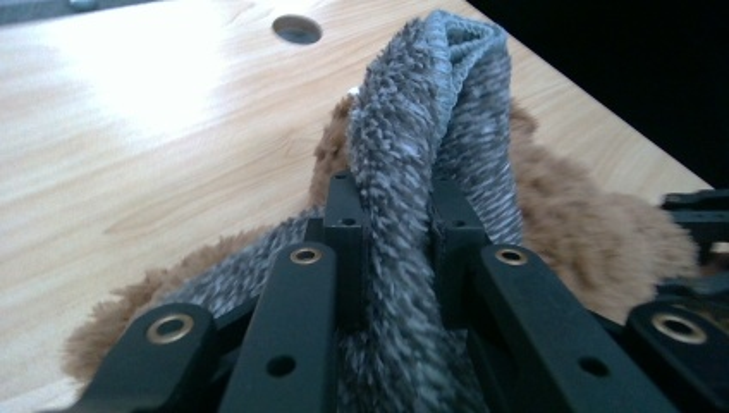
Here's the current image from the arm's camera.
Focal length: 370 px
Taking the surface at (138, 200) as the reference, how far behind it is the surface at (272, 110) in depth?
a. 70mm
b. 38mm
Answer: a. 70mm
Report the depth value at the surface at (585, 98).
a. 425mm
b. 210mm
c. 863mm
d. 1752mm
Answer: a. 425mm
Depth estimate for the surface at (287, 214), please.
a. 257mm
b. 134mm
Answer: a. 257mm
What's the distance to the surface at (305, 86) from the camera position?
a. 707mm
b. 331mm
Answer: b. 331mm
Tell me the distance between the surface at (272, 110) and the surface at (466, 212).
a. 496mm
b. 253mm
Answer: b. 253mm
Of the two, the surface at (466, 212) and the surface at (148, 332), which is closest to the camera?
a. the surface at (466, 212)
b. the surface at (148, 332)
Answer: b. the surface at (148, 332)
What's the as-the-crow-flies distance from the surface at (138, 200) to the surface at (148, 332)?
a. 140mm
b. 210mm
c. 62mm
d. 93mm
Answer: b. 210mm
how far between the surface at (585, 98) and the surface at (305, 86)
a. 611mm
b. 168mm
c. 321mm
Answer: c. 321mm
